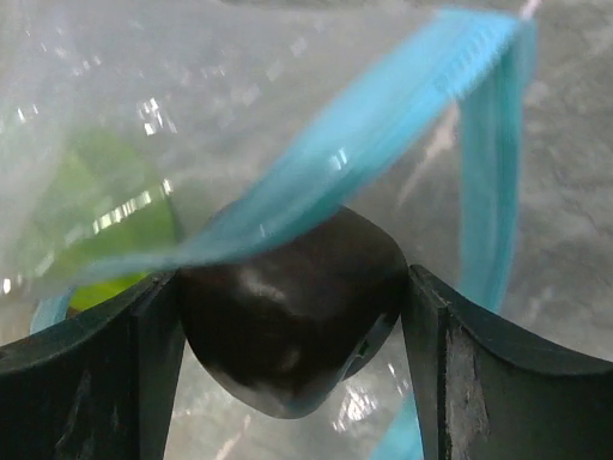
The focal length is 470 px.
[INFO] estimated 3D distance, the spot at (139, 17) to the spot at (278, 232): 13.3 cm
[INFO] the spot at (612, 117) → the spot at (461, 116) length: 4.2 cm
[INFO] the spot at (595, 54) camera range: 13.0 cm
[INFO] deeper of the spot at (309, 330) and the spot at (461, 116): the spot at (461, 116)
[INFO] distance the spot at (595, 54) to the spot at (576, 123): 2.0 cm
